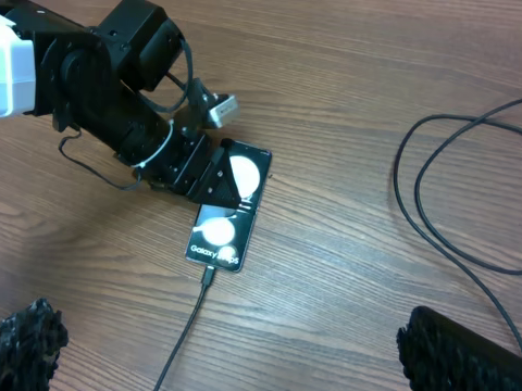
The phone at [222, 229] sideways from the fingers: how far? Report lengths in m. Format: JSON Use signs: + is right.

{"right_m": -0.02}

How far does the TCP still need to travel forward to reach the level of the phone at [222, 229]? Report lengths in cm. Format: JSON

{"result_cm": 31}

